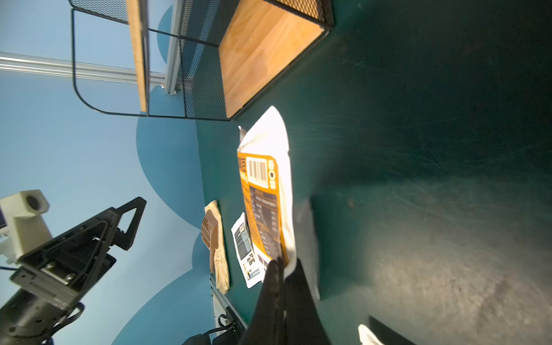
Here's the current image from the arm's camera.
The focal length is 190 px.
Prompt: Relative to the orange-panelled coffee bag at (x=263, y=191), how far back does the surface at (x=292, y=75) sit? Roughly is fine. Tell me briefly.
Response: Roughly 15 cm farther from the camera.

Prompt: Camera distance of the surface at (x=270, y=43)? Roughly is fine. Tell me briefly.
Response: Somewhere near 26 cm.

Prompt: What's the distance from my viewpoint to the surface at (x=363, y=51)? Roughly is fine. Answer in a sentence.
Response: The surface at (x=363, y=51) sits about 16 cm away.

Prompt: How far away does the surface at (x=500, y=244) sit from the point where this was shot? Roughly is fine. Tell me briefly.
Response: About 11 cm from the camera.

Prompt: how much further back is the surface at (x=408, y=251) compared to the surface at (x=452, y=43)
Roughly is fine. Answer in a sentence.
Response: The surface at (x=408, y=251) sits 3 cm further back.

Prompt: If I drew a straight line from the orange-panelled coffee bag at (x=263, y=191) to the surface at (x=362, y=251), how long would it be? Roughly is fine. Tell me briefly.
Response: 14 cm

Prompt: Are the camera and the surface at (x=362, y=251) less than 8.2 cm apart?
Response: no

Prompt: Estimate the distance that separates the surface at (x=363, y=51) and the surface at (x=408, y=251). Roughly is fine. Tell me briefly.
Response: Best guess: 16 cm.

